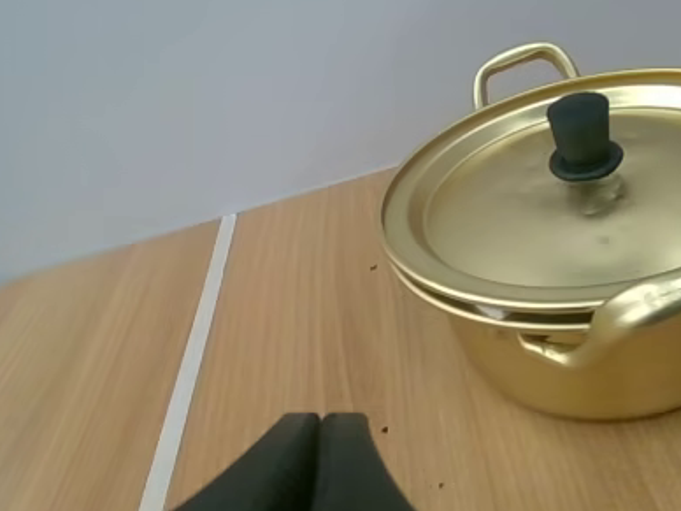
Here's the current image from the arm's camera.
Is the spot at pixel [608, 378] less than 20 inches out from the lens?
yes
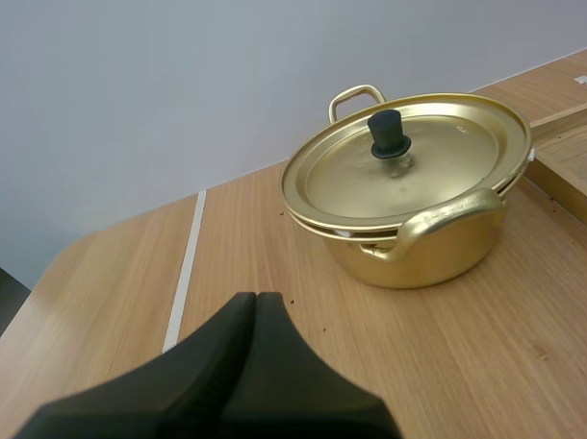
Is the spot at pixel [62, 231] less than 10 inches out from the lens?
no
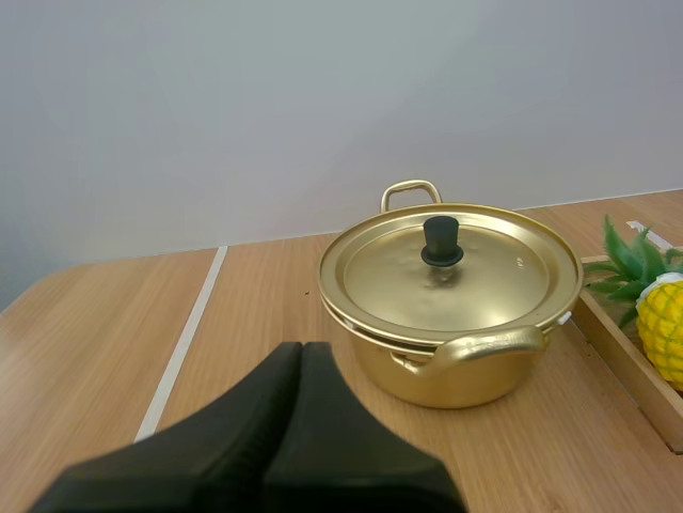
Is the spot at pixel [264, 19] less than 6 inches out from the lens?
no
